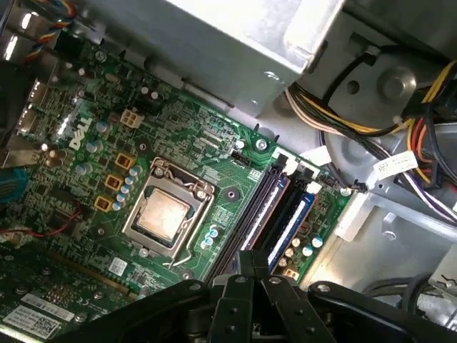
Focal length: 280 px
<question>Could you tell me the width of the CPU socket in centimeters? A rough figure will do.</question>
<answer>5</answer>
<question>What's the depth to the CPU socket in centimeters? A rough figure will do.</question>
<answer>21</answer>
